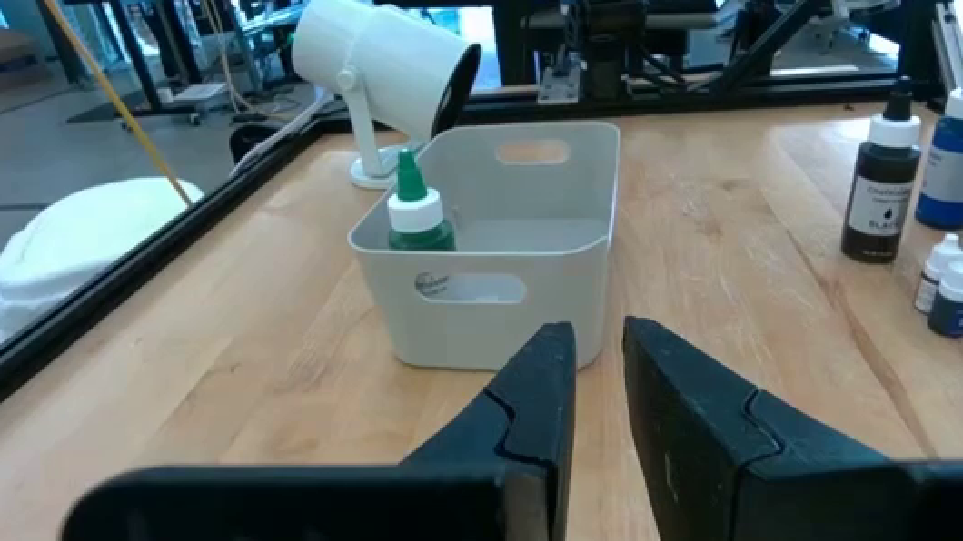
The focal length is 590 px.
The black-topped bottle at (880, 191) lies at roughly 14.9 inches from the camera.
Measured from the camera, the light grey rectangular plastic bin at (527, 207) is 18.1 inches away.
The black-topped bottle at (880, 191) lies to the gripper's right.
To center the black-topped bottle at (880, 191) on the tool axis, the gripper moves 8.2 inches right and 1.9 inches down.
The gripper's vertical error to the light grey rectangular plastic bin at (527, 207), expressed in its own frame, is 3.3 inches down.
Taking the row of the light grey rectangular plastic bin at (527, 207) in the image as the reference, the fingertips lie below it.
